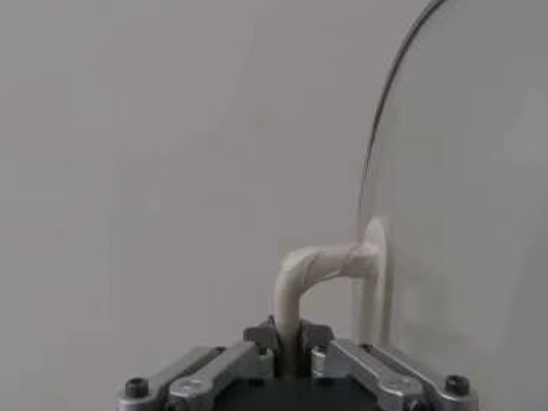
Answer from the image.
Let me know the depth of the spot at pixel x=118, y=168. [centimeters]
I'd estimate 57.1 cm.
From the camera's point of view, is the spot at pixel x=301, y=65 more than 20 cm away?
yes
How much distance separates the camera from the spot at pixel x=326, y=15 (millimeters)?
It's roughly 520 mm from the lens.
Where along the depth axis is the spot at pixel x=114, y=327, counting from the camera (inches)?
Close to 22.8 in.
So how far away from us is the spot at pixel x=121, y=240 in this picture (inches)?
It's roughly 22.6 in from the lens.
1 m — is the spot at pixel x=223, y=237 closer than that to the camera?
yes
